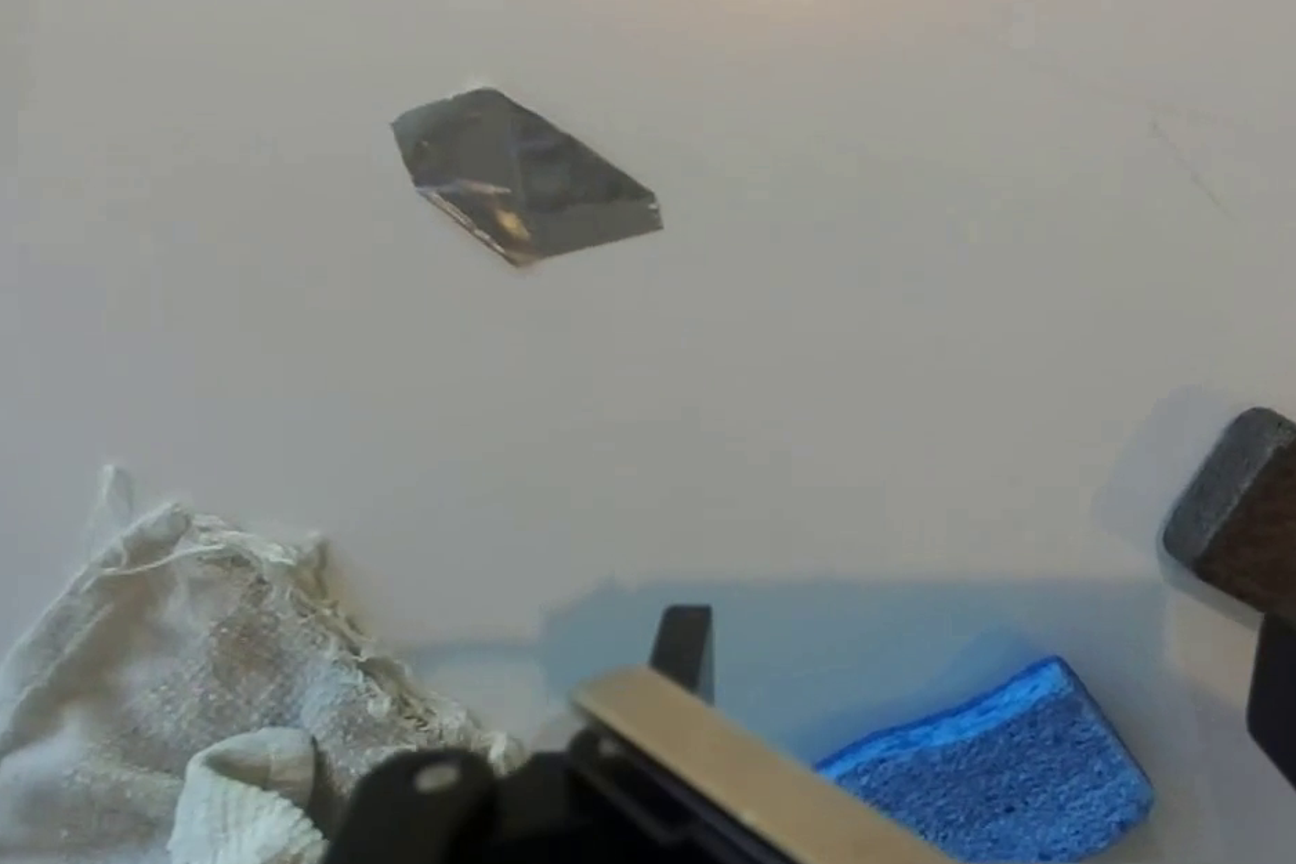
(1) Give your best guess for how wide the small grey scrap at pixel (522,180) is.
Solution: Something like 1.5 inches.
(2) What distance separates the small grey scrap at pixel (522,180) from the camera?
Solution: Estimated at 11.3 inches.
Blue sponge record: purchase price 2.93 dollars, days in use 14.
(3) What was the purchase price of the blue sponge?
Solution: The blue sponge's purchase price was 2.93 dollars.
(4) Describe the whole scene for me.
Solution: A shiny grey scrap lies on a pale, plain surface, with a crumpled off-white cloth at the lower left and a blue sponge at the lower right. Parts of a dark gripper, one with a tan strip, reach in from the bottom and right edges.
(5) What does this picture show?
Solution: It shows a gripper's view of a pale surface holding a crumpled whitish cloth, a blue sponge and a shiny grey scrap.
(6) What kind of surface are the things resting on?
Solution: They are on a plain, pale grey or off-white surface.
